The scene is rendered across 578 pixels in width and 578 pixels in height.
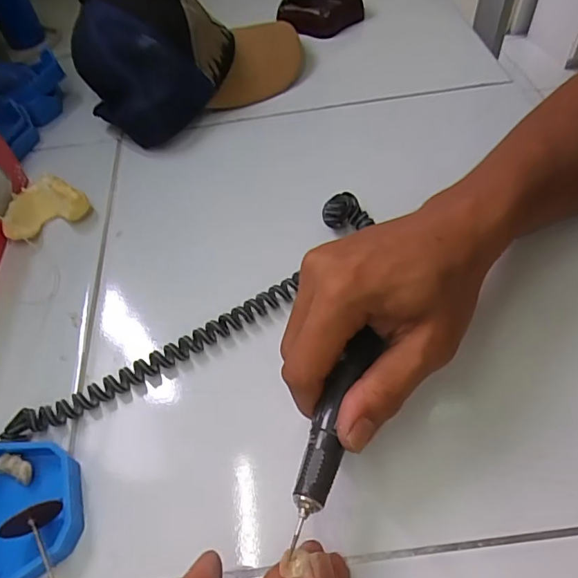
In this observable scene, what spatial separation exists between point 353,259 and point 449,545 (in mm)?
153

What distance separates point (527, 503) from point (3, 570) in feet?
0.917

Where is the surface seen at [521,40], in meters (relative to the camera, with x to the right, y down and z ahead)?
(1.061, -1.133, 2.234)

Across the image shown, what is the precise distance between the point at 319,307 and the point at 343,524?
0.381 ft

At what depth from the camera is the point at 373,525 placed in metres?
0.246

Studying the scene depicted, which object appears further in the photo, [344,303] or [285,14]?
[285,14]

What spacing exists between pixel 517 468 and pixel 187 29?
0.449m

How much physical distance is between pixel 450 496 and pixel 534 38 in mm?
2603

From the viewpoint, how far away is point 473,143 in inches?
21.81

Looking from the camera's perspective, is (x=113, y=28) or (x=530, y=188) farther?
(x=113, y=28)

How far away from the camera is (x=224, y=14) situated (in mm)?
857

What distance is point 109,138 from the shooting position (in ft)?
1.595

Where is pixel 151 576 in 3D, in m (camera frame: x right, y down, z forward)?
(-0.072, 0.149, 0.238)

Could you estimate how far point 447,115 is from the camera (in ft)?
1.701

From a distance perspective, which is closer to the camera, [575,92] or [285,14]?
[575,92]

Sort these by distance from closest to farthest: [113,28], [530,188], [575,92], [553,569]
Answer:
[553,569] < [530,188] < [575,92] < [113,28]

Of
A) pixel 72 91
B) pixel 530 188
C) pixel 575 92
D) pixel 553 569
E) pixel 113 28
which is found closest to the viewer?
pixel 553 569

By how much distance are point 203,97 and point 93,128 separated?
4.86 inches

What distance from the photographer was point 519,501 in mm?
249

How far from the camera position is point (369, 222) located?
1.189ft

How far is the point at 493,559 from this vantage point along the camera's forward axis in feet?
0.766

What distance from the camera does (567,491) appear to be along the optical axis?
9.88 inches

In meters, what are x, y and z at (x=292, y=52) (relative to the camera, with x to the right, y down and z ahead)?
(0.003, -0.281, 0.575)
